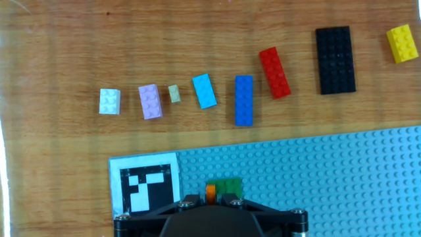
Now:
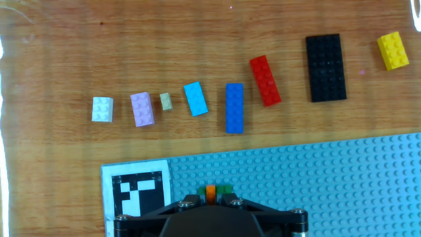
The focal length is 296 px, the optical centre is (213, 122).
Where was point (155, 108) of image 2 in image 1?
[163, 101]
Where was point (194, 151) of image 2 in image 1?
[202, 143]
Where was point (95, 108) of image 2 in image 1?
[102, 101]
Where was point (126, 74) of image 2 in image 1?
[133, 65]
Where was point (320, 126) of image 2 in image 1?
[329, 118]
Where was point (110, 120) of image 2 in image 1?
[117, 113]
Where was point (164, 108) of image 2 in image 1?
[173, 101]
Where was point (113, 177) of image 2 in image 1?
[121, 170]
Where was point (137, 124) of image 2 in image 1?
[146, 117]
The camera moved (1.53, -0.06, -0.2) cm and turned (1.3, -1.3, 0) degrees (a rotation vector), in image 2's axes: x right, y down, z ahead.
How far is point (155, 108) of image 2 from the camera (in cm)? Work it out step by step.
Match in image 1: (163, 101)
Lens distortion: small
Without the rotation = (163, 101) rotated by (-1.3, 1.3, 0) degrees = (170, 108)
Disparity in x = 170 - 155 = 15 px
Pixels from centre = 170 - 213 = -43 px
Depth = (focal length * move right - pixels from centre * move ahead) / disparity = (296 * 1.53 - (-43) * (-0.2)) / 15 = (452.88 - 8.6) / 15 = 444.28 / 15 = 29.6 cm
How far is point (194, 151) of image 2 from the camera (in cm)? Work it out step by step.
Match in image 1: (202, 143)
Lens distortion: small
Without the rotation = (202, 143) rotated by (-1.3, 1.3, 0) degrees = (209, 150)
Disparity in x = 209 - 194 = 15 px
Pixels from centre = 209 - 213 = -4 px
Depth = (focal length * move right - pixels from centre * move ahead) / disparity = (296 * 1.53 - (-4) * (-0.2)) / 15 = (452.88 - 0.8) / 15 = 452.08 / 15 = 30.1 cm
